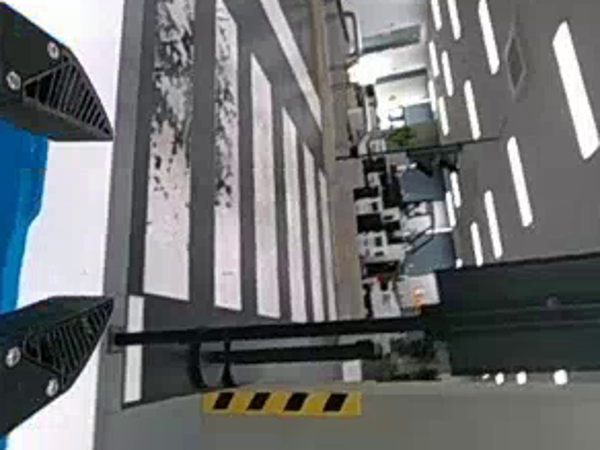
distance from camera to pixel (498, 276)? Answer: 1.47 m
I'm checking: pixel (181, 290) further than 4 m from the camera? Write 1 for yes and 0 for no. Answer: 0
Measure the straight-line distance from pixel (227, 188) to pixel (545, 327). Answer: 2.07 m
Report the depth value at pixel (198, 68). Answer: 2.71 m
